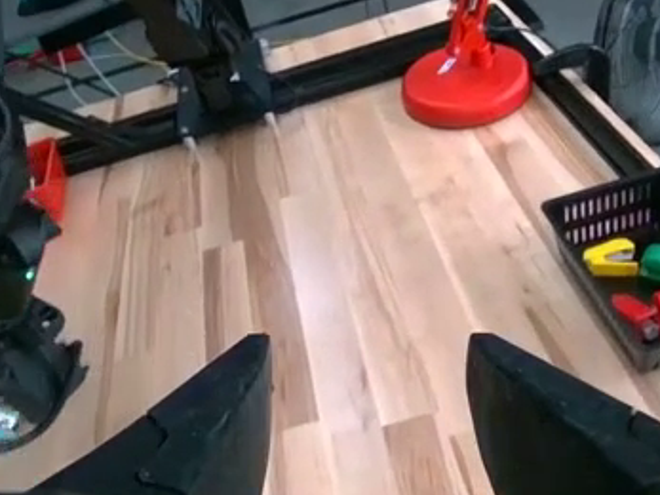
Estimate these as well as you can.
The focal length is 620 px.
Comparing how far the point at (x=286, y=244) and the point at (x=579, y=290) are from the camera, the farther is the point at (x=286, y=244).
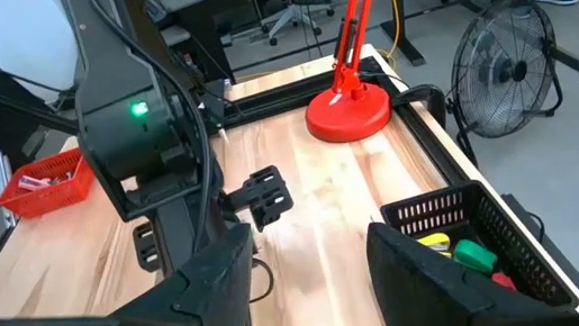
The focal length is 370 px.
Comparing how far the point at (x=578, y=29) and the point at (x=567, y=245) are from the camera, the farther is the point at (x=578, y=29).
